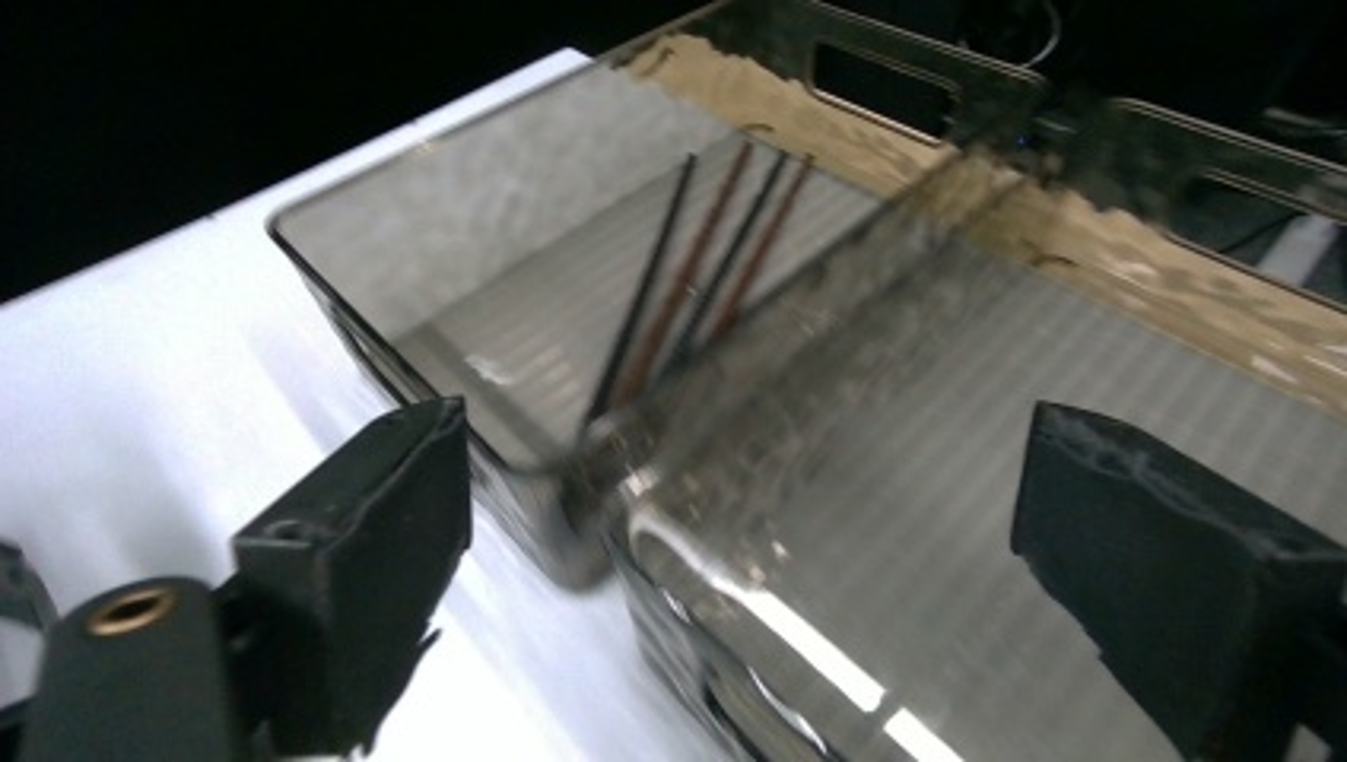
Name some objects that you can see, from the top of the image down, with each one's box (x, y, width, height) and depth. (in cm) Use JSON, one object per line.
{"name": "brown stick", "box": [610, 143, 143, 263], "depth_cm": 28.6}
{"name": "black stick", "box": [585, 156, 111, 269], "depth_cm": 27.3}
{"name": "brown stick", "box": [712, 156, 101, 184], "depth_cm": 31.4}

